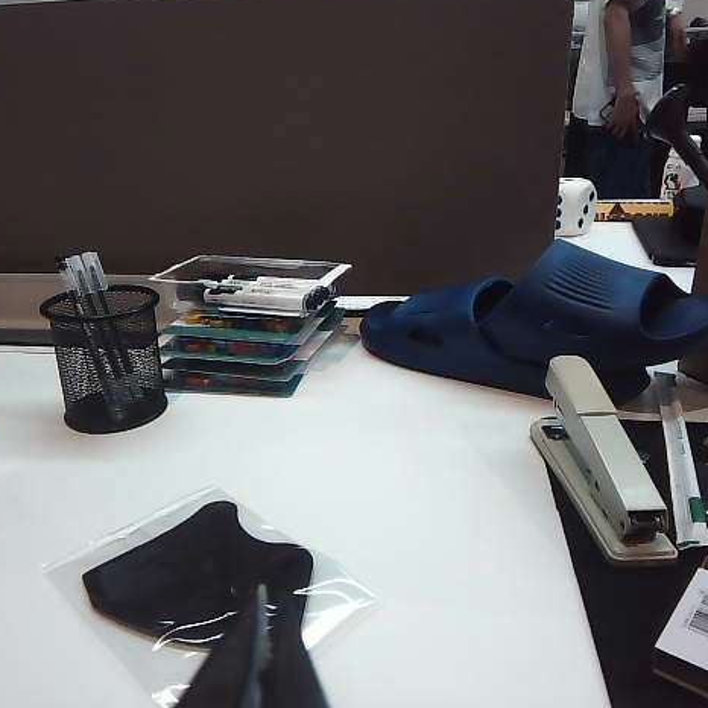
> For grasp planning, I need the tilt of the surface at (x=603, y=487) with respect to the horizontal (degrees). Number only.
88
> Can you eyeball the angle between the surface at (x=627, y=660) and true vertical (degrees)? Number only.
87
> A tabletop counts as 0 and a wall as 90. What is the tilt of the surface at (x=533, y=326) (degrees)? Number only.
77
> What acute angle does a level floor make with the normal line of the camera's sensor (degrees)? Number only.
22
